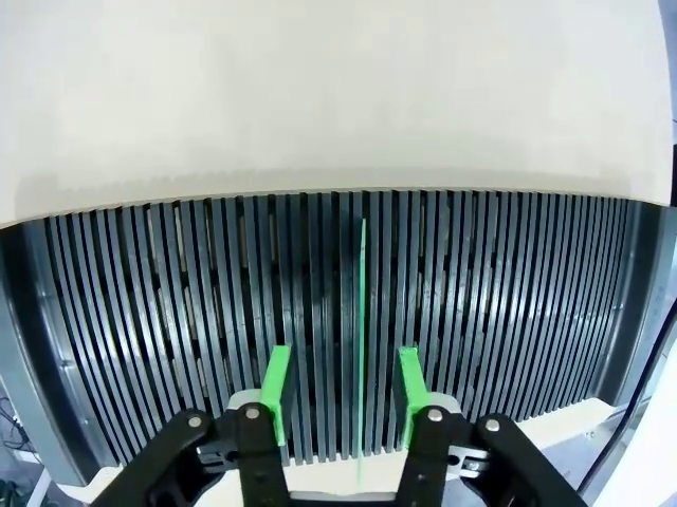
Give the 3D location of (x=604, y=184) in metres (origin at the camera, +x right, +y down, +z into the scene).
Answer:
(0.208, -0.062, 0.241)

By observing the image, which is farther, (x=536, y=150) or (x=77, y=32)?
(x=536, y=150)

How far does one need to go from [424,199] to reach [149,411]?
20.9 centimetres

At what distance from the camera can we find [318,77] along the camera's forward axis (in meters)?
0.190

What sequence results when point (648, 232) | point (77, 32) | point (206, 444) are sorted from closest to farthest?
point (206, 444) → point (77, 32) → point (648, 232)

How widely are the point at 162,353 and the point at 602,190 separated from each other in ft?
1.074

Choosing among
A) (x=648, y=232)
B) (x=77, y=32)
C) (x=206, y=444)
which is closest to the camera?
(x=206, y=444)

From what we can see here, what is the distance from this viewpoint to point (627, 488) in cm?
44.4

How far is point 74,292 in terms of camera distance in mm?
175

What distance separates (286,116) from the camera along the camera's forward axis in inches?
7.60

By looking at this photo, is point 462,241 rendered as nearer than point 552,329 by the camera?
Yes

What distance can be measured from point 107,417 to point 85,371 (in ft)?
0.119

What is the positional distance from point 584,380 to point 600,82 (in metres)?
0.245

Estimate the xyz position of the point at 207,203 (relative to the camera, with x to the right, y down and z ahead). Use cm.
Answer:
(-6.6, -3.0, 18.1)

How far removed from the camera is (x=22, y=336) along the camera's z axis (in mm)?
155

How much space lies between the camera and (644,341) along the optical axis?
23.9 centimetres

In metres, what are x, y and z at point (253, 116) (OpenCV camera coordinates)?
(-0.046, -0.079, 0.190)

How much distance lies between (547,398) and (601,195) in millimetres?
163

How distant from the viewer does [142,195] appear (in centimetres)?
19.0

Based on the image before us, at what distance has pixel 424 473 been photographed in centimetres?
8.0

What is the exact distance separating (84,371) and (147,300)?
69 millimetres

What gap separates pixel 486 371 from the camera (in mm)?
237

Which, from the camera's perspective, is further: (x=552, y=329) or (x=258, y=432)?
(x=552, y=329)
